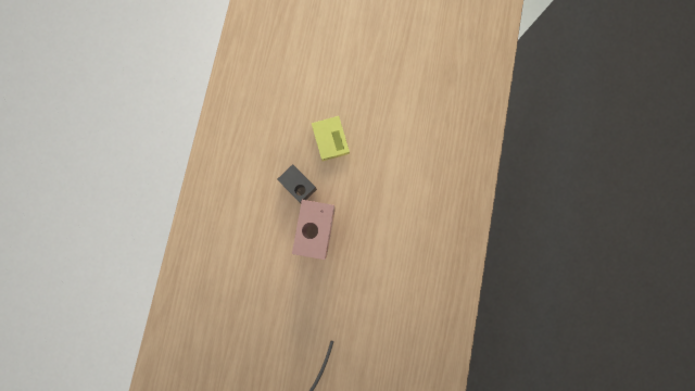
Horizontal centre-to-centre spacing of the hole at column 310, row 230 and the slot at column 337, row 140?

~17.8cm.

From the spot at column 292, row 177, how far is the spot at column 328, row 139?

~10.2cm.

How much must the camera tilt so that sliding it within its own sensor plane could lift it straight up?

~83°.

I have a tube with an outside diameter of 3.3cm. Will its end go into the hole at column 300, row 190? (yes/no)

No.

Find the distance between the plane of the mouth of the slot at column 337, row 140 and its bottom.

~1.5cm.

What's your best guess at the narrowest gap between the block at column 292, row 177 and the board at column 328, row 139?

~4.5cm.

